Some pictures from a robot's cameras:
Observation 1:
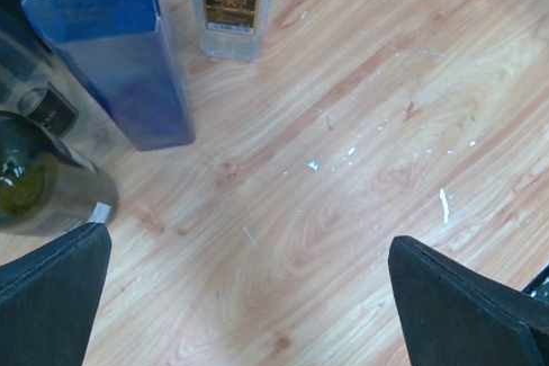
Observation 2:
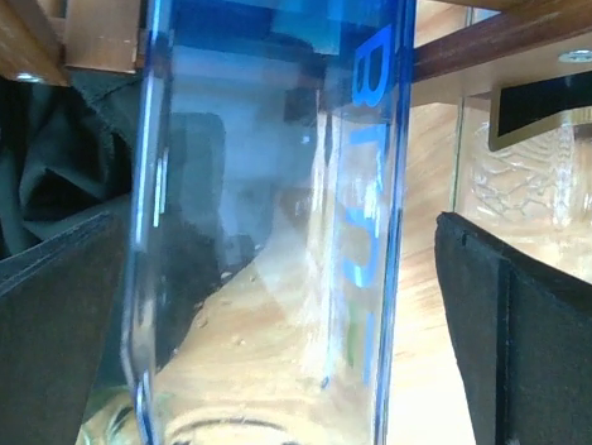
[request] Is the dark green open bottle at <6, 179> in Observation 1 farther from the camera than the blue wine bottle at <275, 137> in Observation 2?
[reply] yep
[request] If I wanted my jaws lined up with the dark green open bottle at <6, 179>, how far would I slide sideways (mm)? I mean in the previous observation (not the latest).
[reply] 136 to the left
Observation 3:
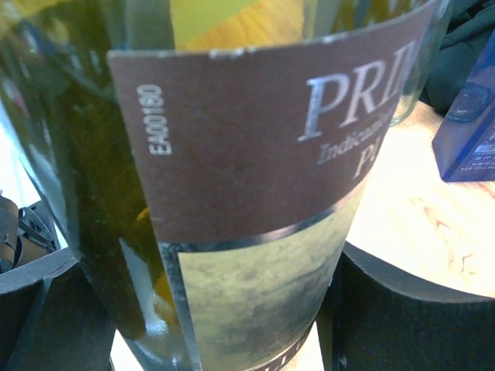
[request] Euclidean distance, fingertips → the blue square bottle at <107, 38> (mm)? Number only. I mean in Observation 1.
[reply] 142
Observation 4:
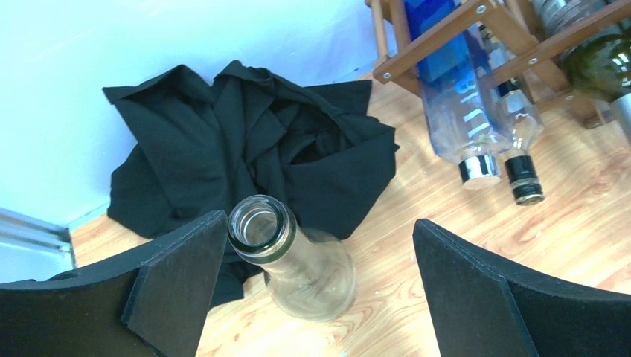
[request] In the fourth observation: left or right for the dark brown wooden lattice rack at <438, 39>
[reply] right
